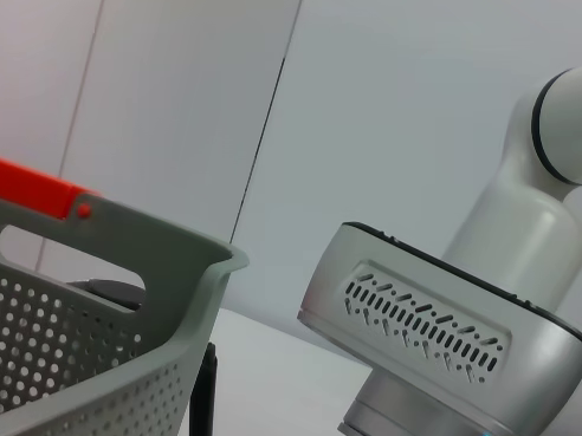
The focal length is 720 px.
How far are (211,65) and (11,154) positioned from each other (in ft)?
1.03

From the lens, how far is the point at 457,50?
89.7cm

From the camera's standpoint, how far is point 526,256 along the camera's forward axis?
0.36 m

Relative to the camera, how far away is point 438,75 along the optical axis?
90.5cm

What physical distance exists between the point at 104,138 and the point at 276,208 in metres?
0.32

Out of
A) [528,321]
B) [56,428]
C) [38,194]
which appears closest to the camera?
[56,428]

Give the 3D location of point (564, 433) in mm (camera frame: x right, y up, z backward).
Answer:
(332, -262, -863)

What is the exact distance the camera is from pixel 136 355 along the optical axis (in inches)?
17.49

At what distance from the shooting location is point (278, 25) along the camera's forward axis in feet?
3.20

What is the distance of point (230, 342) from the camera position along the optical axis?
0.85 meters

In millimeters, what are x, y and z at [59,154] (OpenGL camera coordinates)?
(-203, 56, -649)

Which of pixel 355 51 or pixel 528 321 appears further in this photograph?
pixel 355 51

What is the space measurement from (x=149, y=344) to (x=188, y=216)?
0.48 meters

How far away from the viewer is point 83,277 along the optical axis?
736 millimetres

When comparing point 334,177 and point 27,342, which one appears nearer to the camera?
point 27,342

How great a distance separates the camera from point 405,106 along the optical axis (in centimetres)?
91.9

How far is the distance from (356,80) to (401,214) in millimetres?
183
